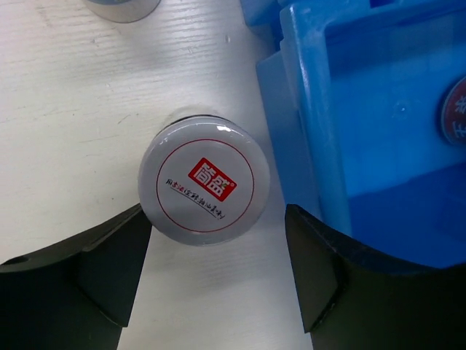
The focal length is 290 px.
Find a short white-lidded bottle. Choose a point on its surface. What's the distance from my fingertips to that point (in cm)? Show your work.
Where the fingertips would meet: pixel (217, 210), depth ≈ 14.9 cm
Short white-lidded bottle: pixel (204, 183), depth ≈ 12.9 cm
Ahead = object depth − fingertip depth = 12.9 − 14.9 = -2.0 cm
Right of the fingertips ≈ -0.5 cm
Down from the fingertips ≈ -1.4 cm
Distance = √(ahead² + right² + down²) = √((-2.0)² + (-0.5)² + (-1.4)²) = 2.5 cm
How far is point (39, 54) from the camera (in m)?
0.188
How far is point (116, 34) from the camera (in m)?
0.191
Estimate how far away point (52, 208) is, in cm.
21.6
